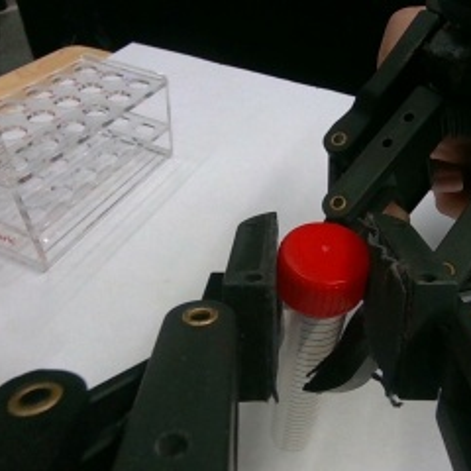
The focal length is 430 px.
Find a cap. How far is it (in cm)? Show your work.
Position in the image: (322, 252)
Endpoints: (322, 222), (322, 316)
Span in pixels = 316 − 222 = 94 px
True span ≈ 2.3 cm
Depth = focal length × true span ÷ span in pixels = 430 × 2.3 ÷ 94 = 10.5 cm
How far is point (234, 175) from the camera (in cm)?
36.6
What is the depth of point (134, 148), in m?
0.329
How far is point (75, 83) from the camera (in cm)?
30.9
